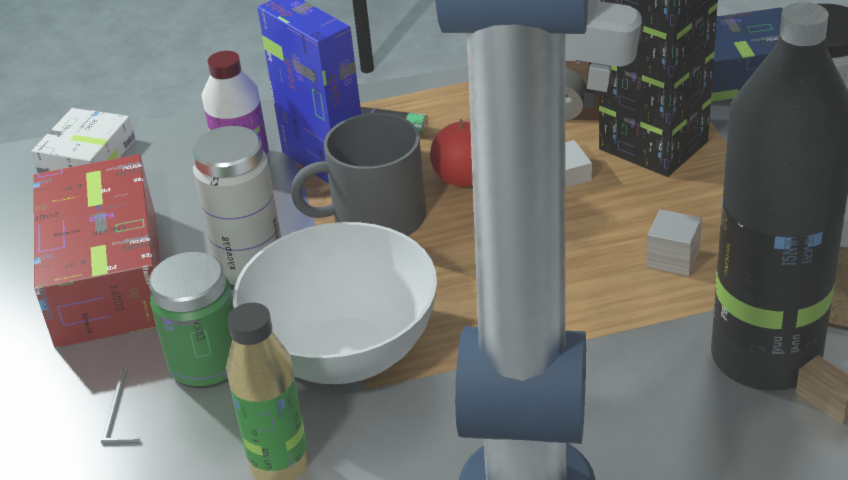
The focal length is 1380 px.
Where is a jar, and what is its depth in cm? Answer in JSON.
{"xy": [235, 196], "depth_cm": 115.0}
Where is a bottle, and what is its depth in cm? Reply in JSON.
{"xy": [265, 396], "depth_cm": 98.2}
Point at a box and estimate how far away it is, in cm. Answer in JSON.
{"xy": [94, 250], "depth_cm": 116.7}
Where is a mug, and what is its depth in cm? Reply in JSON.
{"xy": [373, 186], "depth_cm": 121.2}
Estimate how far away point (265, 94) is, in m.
2.80
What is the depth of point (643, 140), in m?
1.29
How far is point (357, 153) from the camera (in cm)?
128.6
